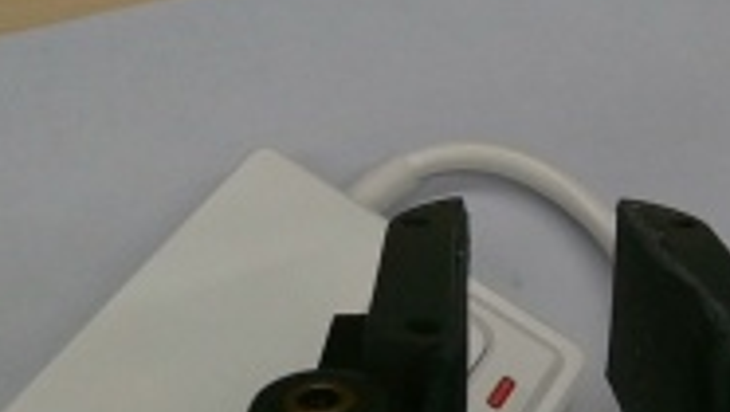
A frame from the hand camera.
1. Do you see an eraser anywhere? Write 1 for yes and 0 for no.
0
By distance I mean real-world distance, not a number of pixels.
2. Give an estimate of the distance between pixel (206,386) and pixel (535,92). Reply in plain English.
117 millimeters
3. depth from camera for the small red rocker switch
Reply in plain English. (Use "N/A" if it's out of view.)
Close to 160 millimeters.
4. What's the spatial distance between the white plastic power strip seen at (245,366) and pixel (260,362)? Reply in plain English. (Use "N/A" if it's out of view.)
3 millimeters or so.
